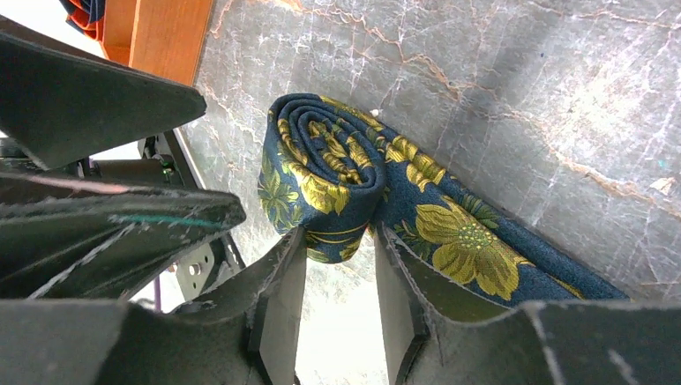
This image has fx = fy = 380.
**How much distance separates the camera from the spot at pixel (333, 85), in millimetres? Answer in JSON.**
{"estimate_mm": 191}

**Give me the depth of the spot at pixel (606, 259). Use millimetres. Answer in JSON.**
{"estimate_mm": 110}

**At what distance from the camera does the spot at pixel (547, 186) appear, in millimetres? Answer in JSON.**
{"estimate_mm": 121}

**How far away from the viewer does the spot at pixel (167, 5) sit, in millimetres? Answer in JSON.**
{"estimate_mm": 266}

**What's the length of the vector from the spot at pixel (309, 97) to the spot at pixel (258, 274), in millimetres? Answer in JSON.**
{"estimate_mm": 100}

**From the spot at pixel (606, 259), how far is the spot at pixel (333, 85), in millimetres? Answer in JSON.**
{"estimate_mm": 136}

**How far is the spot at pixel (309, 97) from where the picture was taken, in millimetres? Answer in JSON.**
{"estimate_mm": 173}

